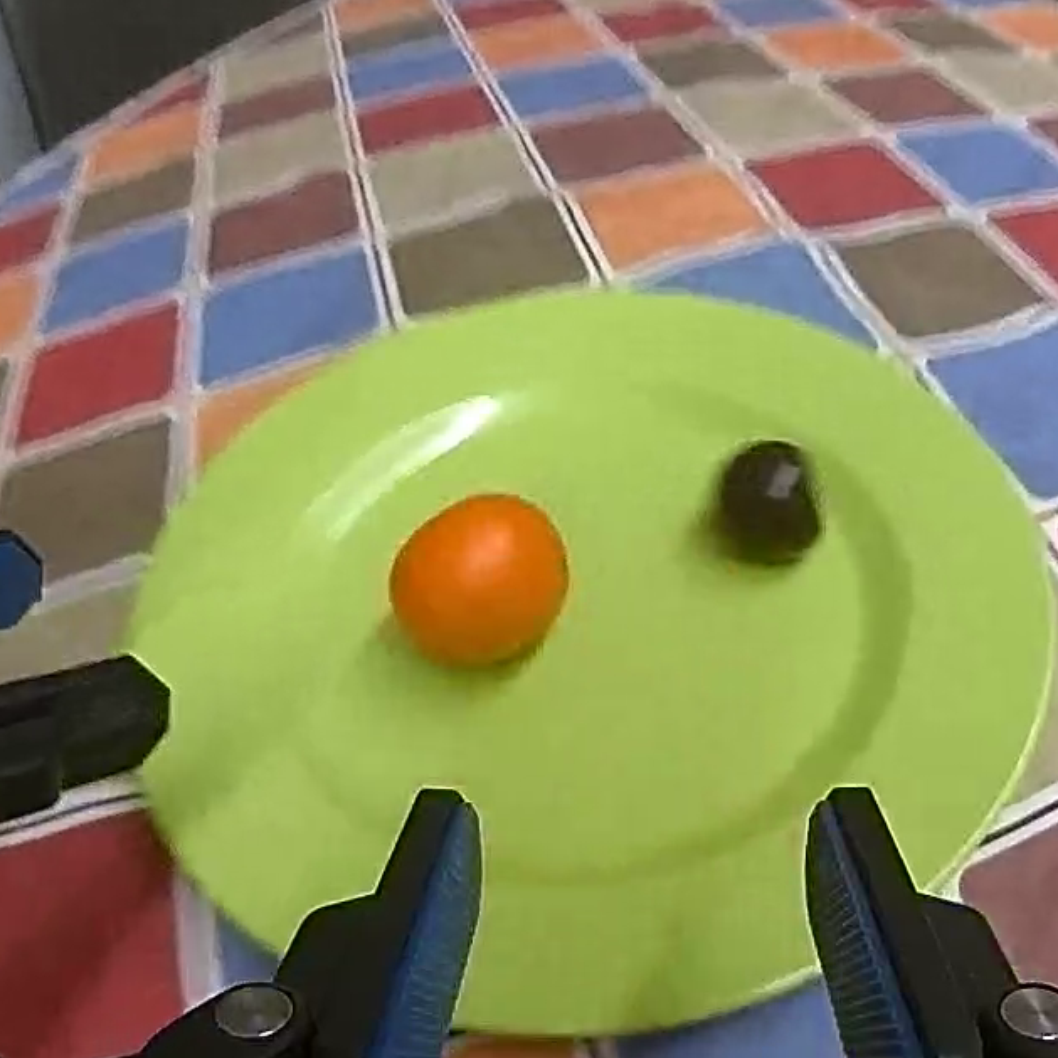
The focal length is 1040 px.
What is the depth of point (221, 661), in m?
0.233
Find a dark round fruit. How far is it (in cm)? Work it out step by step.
Pixel: (772, 520)
Edges: (768, 441), (768, 562)
Apparent span = 562 − 441 = 121 px
Actual span ≈ 3.0 cm
Depth = focal length × actual span ÷ apparent span = 1040 × 3.0 ÷ 121 = 25.8 cm
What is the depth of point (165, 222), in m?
0.427
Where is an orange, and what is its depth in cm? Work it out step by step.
Pixel: (481, 581)
Edges: (398, 623), (561, 542)
Apparent span = √((561 − 398)² + (623 − 542)²) = 182 px
Actual span ≈ 4.1 cm
Depth = focal length × actual span ÷ apparent span = 1040 × 4.1 ÷ 182 = 23.4 cm
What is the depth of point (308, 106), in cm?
50.7
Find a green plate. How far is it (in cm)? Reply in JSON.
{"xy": [641, 771], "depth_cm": 22.0}
